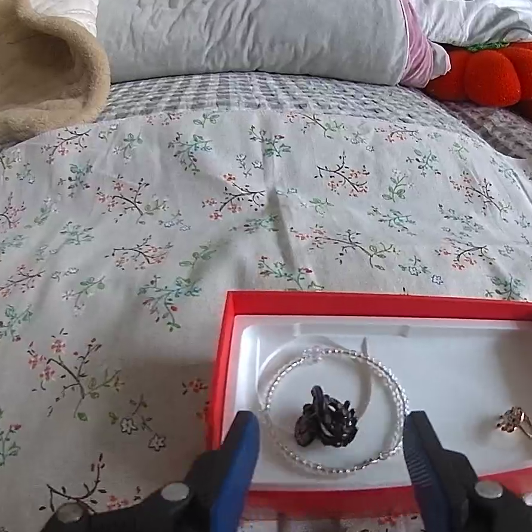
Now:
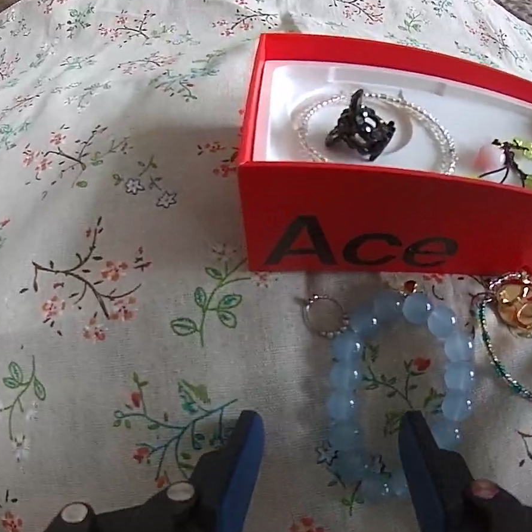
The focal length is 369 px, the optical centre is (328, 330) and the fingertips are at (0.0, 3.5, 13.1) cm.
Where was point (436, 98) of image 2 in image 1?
[400, 340]
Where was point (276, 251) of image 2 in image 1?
[250, 509]
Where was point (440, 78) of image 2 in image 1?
[405, 318]
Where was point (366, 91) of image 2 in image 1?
[330, 345]
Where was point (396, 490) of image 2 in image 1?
out of view
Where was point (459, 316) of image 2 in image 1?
out of view
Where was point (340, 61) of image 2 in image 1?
[306, 313]
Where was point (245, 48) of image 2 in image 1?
[228, 249]
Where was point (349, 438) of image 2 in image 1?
out of view
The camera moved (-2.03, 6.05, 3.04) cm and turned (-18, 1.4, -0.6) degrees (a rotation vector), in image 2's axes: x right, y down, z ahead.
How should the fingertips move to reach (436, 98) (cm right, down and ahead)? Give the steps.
Same point in image 1: (400, 340)
Lens distortion: too large to triangulate
Depth by eye ≈ 14.5 cm
Right of the camera ≈ 5.2 cm
Down from the camera ≈ -11.0 cm
Offset = (right, down, depth) - fingertips = (5.2, -11.0, 14.5) - (0.0, 3.5, 13.1) = (5.2, -14.5, 1.4) cm
Would the fingertips close on that exact spot? no
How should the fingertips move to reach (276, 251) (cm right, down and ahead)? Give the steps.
Same point in image 1: (250, 509)
Lens distortion: too large to triangulate
Depth by eye ≈ 12.9 cm
Right of the camera = (x - centre x) * depth / focal length = (276 - 328) * 12.9 / 369 = -1.8 cm
Down from the camera = (y - centre y) * depth / focal length = (251 - 330) * 12.9 / 369 = -2.8 cm
Offset = (right, down, depth) - fingertips = (-1.8, -2.8, 12.9) - (0.0, 3.5, 13.1) = (-1.8, -6.3, -0.2) cm
Would the fingertips close on that exact spot? no
